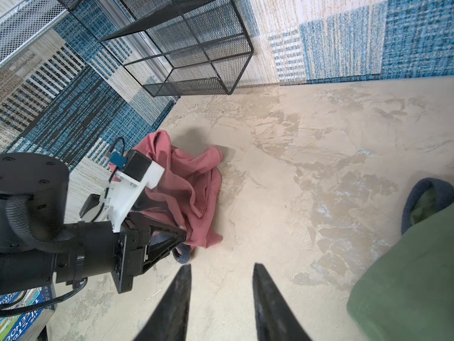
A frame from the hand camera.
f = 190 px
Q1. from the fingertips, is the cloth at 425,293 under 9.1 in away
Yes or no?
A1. Yes.

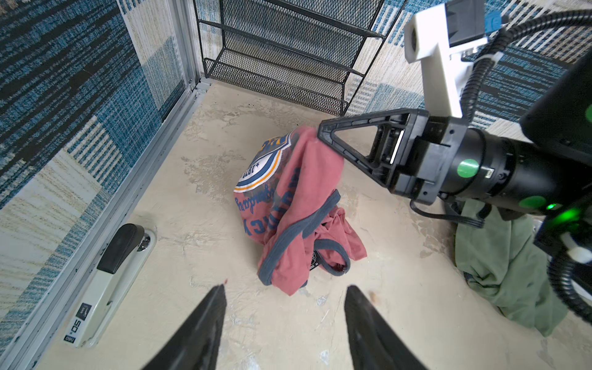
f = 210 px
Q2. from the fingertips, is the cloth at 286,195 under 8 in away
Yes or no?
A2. Yes.

